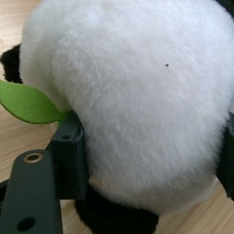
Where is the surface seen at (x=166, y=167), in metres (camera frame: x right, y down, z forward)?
(0.022, 0.022, 0.091)

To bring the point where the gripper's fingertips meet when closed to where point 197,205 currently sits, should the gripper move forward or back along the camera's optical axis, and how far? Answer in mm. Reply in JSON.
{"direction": "forward", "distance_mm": 38}

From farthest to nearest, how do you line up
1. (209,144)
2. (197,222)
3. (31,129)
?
(31,129) → (197,222) → (209,144)

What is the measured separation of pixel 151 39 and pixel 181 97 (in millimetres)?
28

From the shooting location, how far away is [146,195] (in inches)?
3.78

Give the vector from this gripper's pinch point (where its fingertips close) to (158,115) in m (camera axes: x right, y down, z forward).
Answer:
(0.002, -0.003, -0.022)

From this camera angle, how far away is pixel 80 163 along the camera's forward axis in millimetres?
80

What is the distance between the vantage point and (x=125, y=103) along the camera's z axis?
9.1cm

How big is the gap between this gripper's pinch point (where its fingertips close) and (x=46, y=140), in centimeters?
8.4

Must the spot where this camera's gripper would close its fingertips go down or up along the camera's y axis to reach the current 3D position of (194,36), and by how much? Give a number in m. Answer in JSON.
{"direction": "up", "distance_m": 0.038}

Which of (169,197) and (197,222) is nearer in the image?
(169,197)

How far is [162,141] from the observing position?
0.090m

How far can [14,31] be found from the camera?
0.232m

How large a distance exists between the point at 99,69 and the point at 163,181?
0.056 metres

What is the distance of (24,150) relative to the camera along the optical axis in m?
0.151

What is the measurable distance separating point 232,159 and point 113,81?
0.182 ft

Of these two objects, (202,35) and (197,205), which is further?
(197,205)

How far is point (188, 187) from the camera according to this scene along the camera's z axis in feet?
0.288

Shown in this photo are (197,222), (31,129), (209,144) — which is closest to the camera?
(209,144)

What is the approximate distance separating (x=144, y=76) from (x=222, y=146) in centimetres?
4.2

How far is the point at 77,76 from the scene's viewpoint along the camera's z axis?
97 mm

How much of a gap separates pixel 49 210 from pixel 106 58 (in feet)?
0.210

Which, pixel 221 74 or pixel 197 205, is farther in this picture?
pixel 197 205

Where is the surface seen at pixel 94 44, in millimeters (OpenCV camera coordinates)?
(-10, -32, 95)

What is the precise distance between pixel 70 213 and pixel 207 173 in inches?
3.51

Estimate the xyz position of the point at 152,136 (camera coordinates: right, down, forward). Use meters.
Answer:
(0.015, 0.008, 0.090)

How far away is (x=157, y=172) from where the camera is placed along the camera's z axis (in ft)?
0.302
